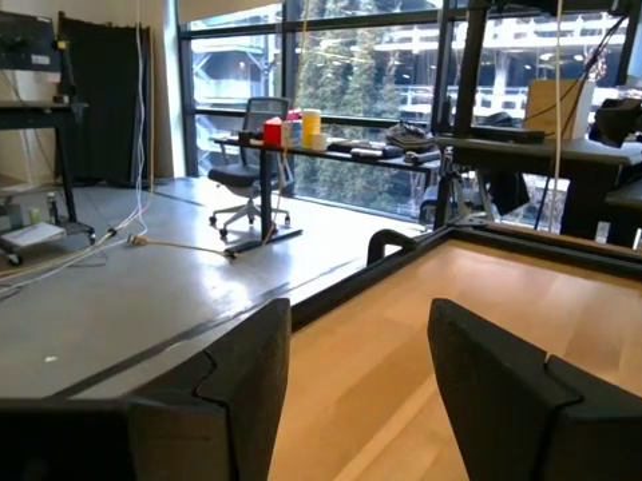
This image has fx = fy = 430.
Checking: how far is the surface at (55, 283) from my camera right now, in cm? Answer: Roughly 239 cm.
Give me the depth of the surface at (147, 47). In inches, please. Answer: Around 161 in.
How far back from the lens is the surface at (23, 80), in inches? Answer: The camera is 115 in from the surface at (23, 80).
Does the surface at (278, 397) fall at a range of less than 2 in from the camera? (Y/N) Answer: N
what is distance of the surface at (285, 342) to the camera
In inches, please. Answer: 4 in, roughly.
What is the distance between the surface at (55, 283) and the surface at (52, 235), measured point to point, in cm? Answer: Roughly 46 cm in a straight line.
